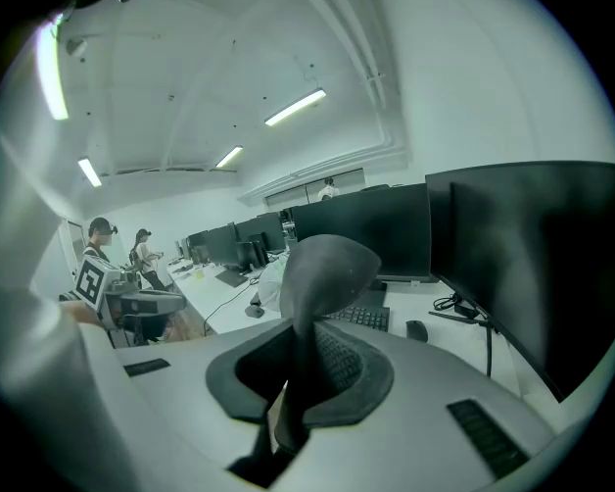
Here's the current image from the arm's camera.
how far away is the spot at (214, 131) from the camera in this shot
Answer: Roughly 2.50m from the viewpoint.
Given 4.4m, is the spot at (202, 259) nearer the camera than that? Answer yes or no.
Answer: yes
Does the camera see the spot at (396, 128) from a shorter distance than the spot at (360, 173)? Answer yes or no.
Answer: yes
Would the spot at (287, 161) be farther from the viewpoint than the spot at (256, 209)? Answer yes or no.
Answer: no
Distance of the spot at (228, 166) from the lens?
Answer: Around 4.42m.
